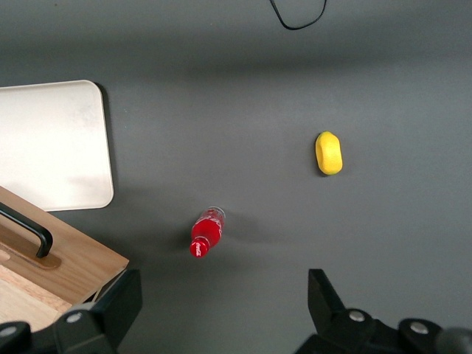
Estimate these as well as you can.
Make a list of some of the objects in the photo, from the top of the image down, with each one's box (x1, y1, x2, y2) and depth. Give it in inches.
1. white tray: [0, 80, 114, 211], 24.0 in
2. wooden box: [0, 187, 128, 331], 12.3 in
3. red bottle: [190, 207, 225, 257], 18.5 in

